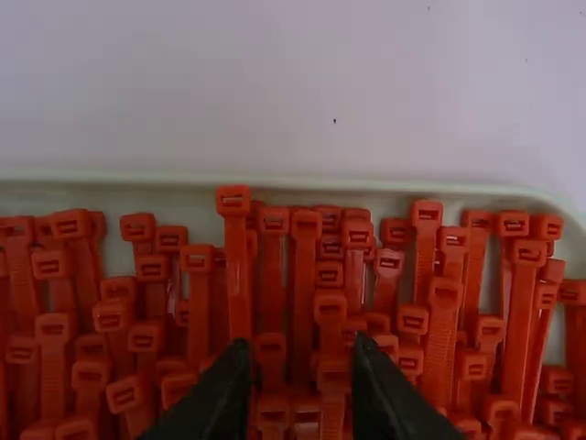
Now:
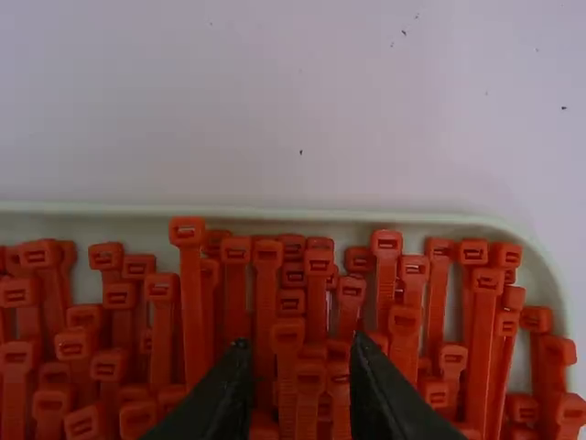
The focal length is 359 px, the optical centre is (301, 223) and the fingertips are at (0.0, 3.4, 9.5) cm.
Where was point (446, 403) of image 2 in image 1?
[483, 375]
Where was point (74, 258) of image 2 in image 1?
[105, 229]
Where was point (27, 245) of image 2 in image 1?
[58, 215]
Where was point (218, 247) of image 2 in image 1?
[254, 218]
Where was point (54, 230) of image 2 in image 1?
[83, 200]
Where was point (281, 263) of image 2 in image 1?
[320, 234]
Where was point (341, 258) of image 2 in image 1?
[378, 229]
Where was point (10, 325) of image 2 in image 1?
[43, 297]
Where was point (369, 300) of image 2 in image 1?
[407, 272]
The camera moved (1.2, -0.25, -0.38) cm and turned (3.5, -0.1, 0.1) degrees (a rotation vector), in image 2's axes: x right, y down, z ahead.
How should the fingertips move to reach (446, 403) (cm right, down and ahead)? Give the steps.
In image 1: (483, 375)
Lens distortion: small
Corrected for the turn = (483, 375) rotated by (-3.5, 0.1, -0.1) degrees = (489, 401)
Shift in x = 489 − 446 = 43 px
Pixels from centre = 489 − 301 = 188 px
Depth = (focal length × move right − pixels from centre × move ahead) ÷ shift = (359 × 1.2 − 188 × (-0.38)) ÷ 43 = (430.8 − (-71.44)) ÷ 43 = 502.24 ÷ 43 = 11.7 cm
Right of the camera = (x − centre x) × depth ÷ focal length = (446 − 301) × 11.7 ÷ 359 = 4.7 cm
Down from the camera = (y − centre y) × depth ÷ focal length = (403 − 223) × 11.7 ÷ 359 = 5.9 cm
From the fingertips = (right, down, depth) − fingertips = (4.7, 5.9, 11.7) − (0.0, 3.4, 9.5) = (4.7, 2.5, 2.2) cm
Would the fingertips close on that exact spot? no
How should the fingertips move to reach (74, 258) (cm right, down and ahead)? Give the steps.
In image 1: (105, 229)
Lens distortion: small
Corrected for the turn = (105, 229) rotated by (-3.5, 0.1, -0.1) degrees = (105, 251)
Shift in x = 105 − 74 = 31 px
Pixels from centre = 105 − 301 = -196 px
Depth = (focal length × move right − pixels from centre × move ahead) ÷ shift = (359 × 1.2 − (-196) × (-0.38)) ÷ 31 = (430.8 − 74.48) ÷ 31 = 356.32 ÷ 31 = 11.5 cm
Right of the camera = (x − centre x) × depth ÷ focal length = (74 − 301) × 11.5 ÷ 359 = -7.3 cm
Down from the camera = (y − centre y) × depth ÷ focal length = (258 − 223) × 11.5 ÷ 359 = 1.1 cm
From the fingertips = (right, down, depth) − fingertips = (-7.3, 1.1, 11.5) − (0.0, 3.4, 9.5) = (-7.3, -2.3, 2.0) cm
Would the fingertips close on that exact spot? no
